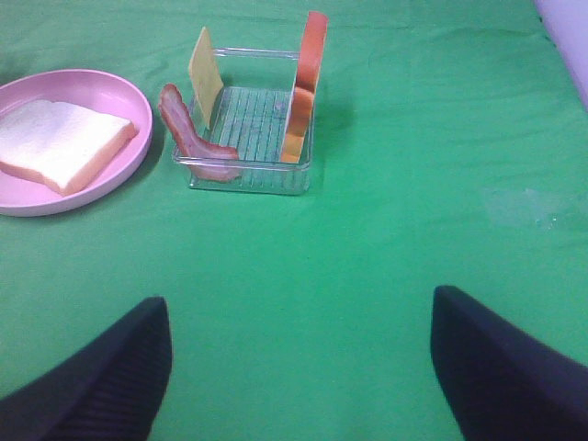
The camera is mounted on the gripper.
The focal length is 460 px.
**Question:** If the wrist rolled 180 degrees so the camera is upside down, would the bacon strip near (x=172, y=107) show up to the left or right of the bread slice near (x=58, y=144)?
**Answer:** Left

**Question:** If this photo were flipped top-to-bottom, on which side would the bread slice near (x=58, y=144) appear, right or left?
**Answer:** Left

